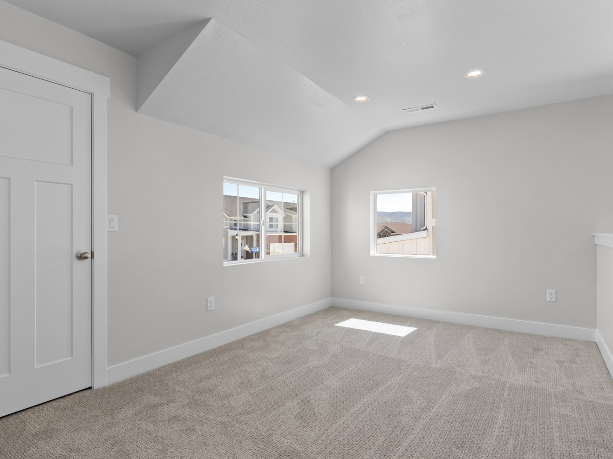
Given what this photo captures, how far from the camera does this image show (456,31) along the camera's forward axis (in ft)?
7.58

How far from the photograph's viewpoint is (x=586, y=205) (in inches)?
137

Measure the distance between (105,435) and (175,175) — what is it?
1.93 meters

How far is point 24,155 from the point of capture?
224cm

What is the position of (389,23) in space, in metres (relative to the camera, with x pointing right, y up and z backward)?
(0.53, 1.31, -2.24)

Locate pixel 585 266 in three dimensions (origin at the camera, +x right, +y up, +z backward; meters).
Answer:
(2.82, -0.38, -3.50)

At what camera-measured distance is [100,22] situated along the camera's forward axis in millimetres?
2321

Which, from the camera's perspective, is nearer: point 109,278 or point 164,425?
point 164,425

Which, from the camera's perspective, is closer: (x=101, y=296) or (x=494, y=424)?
(x=494, y=424)

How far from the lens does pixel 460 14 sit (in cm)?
213

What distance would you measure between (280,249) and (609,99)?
3.78 metres

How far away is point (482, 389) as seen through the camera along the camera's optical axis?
2.46 meters

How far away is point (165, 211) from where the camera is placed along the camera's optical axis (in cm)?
299

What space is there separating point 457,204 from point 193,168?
9.79 feet

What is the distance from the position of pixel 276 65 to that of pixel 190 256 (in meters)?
1.78

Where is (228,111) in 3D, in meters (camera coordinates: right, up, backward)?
(-0.68, 1.04, -3.18)

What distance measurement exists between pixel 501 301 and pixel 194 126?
12.1ft

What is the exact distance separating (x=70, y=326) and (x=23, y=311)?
0.30 meters

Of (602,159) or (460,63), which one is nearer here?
(460,63)

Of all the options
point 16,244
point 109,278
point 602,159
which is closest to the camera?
point 16,244

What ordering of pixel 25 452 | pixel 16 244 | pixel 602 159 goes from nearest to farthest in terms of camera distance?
pixel 25 452 < pixel 16 244 < pixel 602 159

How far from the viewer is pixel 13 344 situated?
86.4 inches

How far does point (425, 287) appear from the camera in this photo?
441 cm
